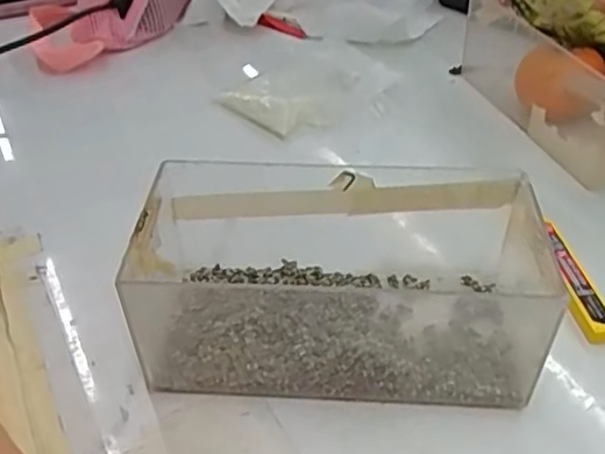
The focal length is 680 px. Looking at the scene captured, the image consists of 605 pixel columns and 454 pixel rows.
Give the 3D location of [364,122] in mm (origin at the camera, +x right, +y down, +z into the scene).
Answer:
(46, -77, 507)

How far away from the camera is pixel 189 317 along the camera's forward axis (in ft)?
1.136

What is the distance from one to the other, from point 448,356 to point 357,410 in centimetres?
4.9

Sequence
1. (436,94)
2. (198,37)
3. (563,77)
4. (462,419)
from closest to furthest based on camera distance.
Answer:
(462,419), (563,77), (436,94), (198,37)

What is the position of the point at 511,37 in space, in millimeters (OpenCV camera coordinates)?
(162, -147, 531)

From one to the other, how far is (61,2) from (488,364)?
52.1cm

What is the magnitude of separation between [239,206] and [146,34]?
334 mm

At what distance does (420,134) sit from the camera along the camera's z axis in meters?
0.509

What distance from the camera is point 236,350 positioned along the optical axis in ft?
1.022

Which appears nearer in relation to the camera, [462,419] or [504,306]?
[462,419]

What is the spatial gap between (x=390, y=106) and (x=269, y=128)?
0.098 meters

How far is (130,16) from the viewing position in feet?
1.943

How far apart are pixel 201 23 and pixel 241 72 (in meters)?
0.067

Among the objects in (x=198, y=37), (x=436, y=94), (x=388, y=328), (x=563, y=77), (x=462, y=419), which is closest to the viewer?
(x=462, y=419)

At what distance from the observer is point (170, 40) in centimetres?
62.6

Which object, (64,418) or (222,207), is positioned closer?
(64,418)

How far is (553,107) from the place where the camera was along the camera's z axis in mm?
457

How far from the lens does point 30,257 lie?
0.389 metres

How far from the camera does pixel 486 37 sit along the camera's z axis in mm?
541

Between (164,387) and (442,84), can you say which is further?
(442,84)

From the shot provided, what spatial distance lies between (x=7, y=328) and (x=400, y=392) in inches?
7.84

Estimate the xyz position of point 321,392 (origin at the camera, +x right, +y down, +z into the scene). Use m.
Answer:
(0.009, 0.075, 0.308)

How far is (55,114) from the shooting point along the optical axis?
0.585 metres
